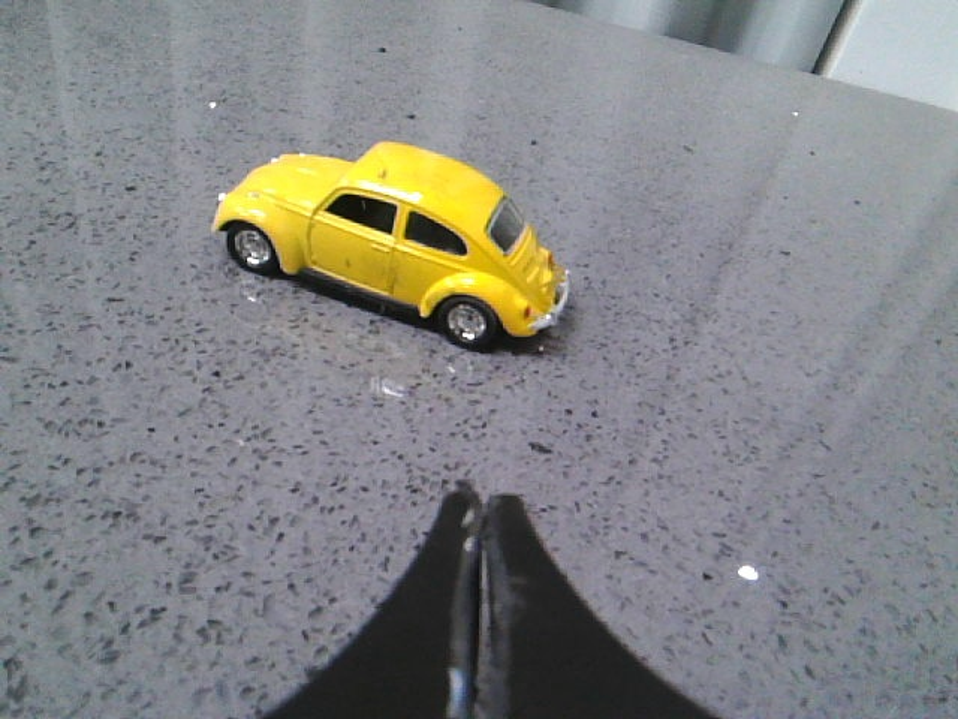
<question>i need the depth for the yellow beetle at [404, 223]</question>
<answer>205 millimetres</answer>
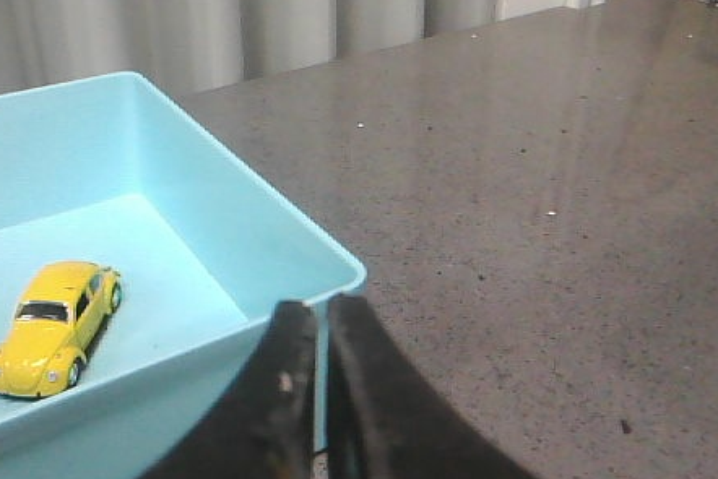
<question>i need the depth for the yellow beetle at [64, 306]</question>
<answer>442 millimetres</answer>
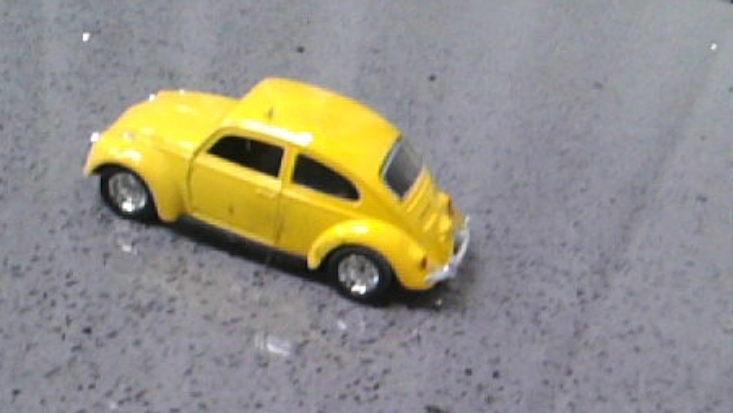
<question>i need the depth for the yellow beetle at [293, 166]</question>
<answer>206 millimetres</answer>
